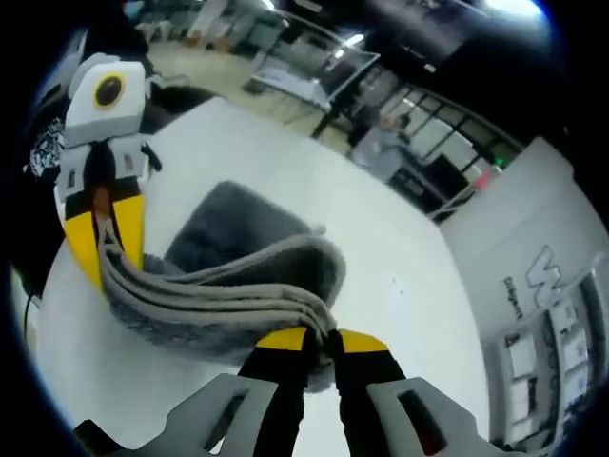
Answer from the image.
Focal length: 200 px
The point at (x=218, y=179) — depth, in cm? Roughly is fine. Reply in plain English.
The camera is separated from the point at (x=218, y=179) by 31 centimeters.
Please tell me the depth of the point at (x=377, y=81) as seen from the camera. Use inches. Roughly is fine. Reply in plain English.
From the viewpoint of this photo, the point at (x=377, y=81) is 142 inches away.
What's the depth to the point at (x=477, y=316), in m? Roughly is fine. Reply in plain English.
Looking through the camera, the point at (x=477, y=316) is about 1.72 meters away.
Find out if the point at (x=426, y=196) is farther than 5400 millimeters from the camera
no
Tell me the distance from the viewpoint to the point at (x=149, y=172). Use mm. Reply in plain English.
The distance between the lens and the point at (x=149, y=172) is 229 millimeters.
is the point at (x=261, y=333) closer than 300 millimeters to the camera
yes
